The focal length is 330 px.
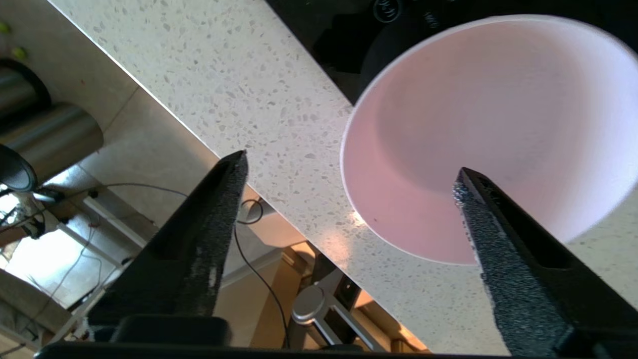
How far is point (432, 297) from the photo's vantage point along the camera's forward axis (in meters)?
0.277

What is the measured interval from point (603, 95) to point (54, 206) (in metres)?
2.000

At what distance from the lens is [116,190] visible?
1452 millimetres

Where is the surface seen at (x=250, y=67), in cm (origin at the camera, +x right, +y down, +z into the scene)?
(-4.0, -6.6, 19.2)

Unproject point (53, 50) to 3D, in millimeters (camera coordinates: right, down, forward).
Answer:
(-947, -460, 1163)

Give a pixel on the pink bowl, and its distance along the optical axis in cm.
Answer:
[492,133], 18.3 cm

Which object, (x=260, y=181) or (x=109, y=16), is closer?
(x=109, y=16)

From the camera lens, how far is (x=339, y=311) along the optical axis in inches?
33.01

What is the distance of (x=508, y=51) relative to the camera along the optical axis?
0.157 meters

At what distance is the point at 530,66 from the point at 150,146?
1.404 metres

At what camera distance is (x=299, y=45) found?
180 millimetres

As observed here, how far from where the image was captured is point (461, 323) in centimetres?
29.0

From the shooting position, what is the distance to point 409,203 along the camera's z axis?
20.3cm

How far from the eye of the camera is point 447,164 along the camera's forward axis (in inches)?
7.80

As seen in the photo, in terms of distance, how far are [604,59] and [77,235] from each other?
80.04 inches

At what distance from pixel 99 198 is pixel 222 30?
1.642 meters

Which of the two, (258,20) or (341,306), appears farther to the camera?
(341,306)

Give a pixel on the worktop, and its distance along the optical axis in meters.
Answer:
(240, 88), 0.200 meters

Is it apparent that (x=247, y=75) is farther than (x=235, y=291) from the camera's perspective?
No
